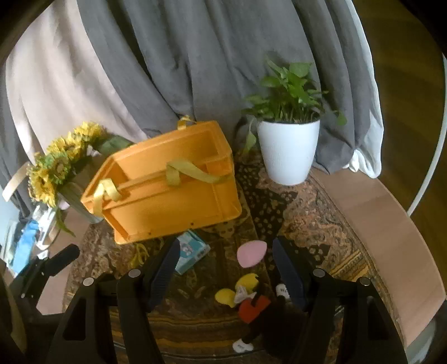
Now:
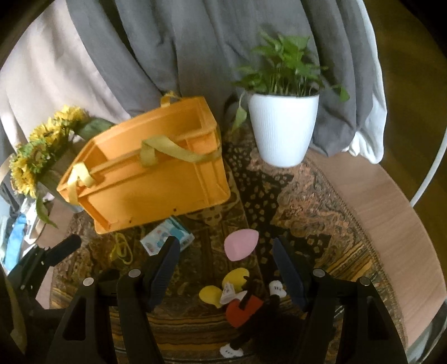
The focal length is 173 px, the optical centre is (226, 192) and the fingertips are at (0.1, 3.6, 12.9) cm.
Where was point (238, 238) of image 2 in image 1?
[248, 249]
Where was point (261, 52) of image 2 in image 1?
[268, 85]
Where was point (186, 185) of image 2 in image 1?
[203, 202]
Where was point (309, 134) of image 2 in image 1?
[311, 155]
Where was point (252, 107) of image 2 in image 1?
[260, 132]
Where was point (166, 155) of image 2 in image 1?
[188, 177]
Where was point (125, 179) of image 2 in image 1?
[148, 196]
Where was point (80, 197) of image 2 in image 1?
[104, 209]
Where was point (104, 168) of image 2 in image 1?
[131, 185]
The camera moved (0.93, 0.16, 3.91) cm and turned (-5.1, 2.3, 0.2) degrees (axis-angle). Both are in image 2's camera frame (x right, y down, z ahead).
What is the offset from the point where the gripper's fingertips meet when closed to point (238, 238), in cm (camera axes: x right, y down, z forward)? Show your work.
In image 1: (248, 249)
Lens distortion: small
Corrected for the turn = (248, 249) rotated by (5.1, -2.3, -0.2) degrees = (241, 232)
Disparity in y = 232 - 238 = -6 px, too small to triangulate
Depth: about 21.6 cm
Right of the camera: about 1.5 cm
Down from the camera: about 5.9 cm
Offset = (right, down, depth) - fingertips = (1.5, 5.9, 21.6) - (0.1, 3.6, 12.9) = (1.4, 2.3, 8.7) cm
Between the fingers? no
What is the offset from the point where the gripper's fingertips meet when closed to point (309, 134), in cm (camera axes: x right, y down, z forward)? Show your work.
In image 1: (311, 155)
Lens distortion: too large to triangulate
Depth: about 28.9 cm
Right of the camera: about 15.9 cm
Down from the camera: about -11.1 cm
Offset = (right, down, depth) - fingertips = (15.9, -11.1, 28.9) - (0.1, 3.6, 12.9) = (15.8, -14.7, 16.0) cm
Between the fingers? no
